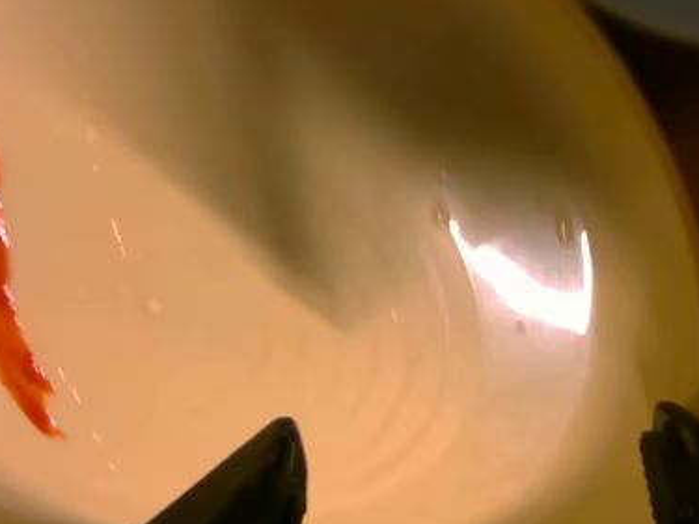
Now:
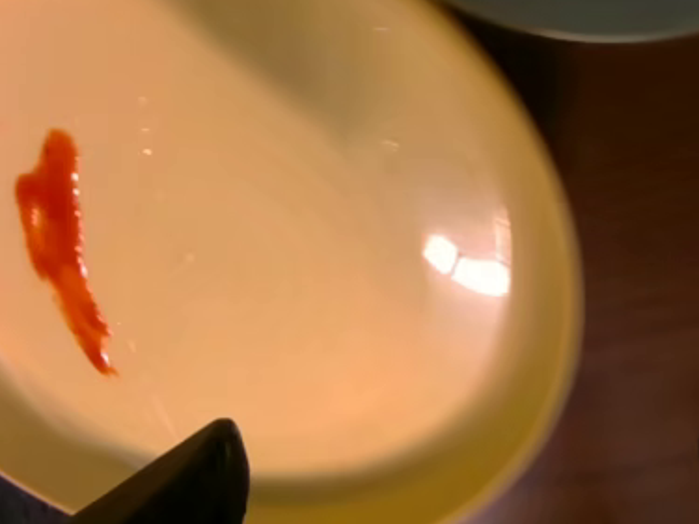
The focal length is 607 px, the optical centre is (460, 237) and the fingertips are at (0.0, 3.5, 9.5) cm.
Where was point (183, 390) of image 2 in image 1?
[149, 460]
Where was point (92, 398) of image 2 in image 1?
[34, 463]
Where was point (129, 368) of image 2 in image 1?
[78, 430]
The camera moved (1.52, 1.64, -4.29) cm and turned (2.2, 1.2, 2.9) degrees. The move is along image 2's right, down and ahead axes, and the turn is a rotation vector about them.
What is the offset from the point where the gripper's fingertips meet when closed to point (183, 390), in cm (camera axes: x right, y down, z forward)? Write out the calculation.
Match in image 1: (149, 460)
Lens distortion: small
Without the rotation = (149, 460) rotated by (-2.2, -1.2, -2.9) degrees = (140, 506)
Disparity in y = 506 - 390 = 116 px
Pixels from centre = 506 - 237 = 269 px
Depth = (focal length * move down - pixels from centre * move ahead) / disparity = (607 * 1.64 - 269 * (-4.29)) / 116 = (995.48 - (-1154.01)) / 116 = 2149.49 / 116 = 18.5 cm
Right of the camera = (x - centre x) * depth / focal length = (183 - 460) * 18.5 / 607 = -8.4 cm
Down from the camera = (y - centre y) * depth / focal length = (390 - 237) * 18.5 / 607 = 4.7 cm
From the fingertips = (right, down, depth) - fingertips = (-8.4, 4.7, 18.5) - (0.0, 3.5, 9.5) = (-8.4, 1.2, 9.0) cm
Would the fingertips close on that exact spot? no
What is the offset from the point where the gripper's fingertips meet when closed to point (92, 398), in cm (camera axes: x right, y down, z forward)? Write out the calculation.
Match in image 1: (34, 463)
Lens distortion: small
Without the rotation = (34, 463) rotated by (-2.2, -1.2, -2.9) degrees = (21, 516)
Disparity in y = 516 - 398 = 118 px
Pixels from centre = 516 - 237 = 279 px
Depth = (focal length * move down - pixels from centre * move ahead) / disparity = (607 * 1.64 - 279 * (-4.29)) / 118 = (995.48 - (-1196.91)) / 118 = 2192.39 / 118 = 18.6 cm
Right of the camera = (x - centre x) * depth / focal length = (92 - 460) * 18.6 / 607 = -11.3 cm
Down from the camera = (y - centre y) * depth / focal length = (398 - 237) * 18.6 / 607 = 4.9 cm
From the fingertips = (right, down, depth) - fingertips = (-11.3, 4.9, 18.6) - (0.0, 3.5, 9.5) = (-11.3, 1.4, 9.1) cm
Would the fingertips close on that exact spot? no
